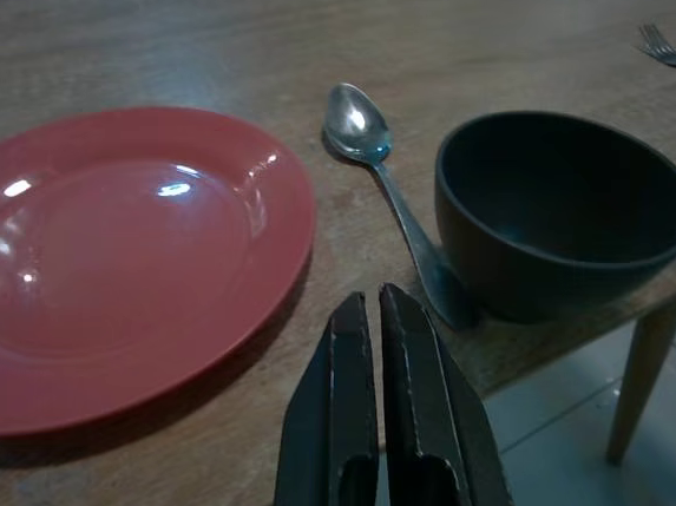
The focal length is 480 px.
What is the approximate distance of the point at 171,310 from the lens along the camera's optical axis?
21.3 centimetres

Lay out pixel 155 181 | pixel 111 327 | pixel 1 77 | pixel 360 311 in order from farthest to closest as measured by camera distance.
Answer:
pixel 1 77
pixel 155 181
pixel 111 327
pixel 360 311

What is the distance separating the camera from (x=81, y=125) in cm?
28.9

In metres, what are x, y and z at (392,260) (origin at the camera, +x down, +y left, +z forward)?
(0.003, -0.027, 0.244)

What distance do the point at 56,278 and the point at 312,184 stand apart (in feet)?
0.460

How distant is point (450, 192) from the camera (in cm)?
18.1

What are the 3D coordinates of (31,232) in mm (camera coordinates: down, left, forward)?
(-10, 155, 243)

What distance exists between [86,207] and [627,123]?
1.143ft

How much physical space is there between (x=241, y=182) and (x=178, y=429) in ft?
0.450

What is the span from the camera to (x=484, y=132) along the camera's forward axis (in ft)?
0.710

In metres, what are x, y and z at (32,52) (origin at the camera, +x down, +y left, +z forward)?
(-0.170, 0.259, 0.404)

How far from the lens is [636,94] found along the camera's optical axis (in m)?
0.361

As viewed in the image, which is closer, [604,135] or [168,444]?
[168,444]

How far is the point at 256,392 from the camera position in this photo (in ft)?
0.637

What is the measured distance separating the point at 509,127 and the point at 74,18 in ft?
1.447

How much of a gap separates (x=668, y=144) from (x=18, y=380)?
0.379 metres

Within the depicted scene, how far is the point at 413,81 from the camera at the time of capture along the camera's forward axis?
371mm

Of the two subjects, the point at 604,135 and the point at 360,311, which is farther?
the point at 604,135

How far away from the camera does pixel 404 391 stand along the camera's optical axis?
0.247 feet

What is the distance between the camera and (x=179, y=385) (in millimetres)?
179

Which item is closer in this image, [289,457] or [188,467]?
[289,457]

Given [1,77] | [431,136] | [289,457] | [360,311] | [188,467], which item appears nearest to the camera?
[289,457]

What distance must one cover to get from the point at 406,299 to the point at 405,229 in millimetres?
163
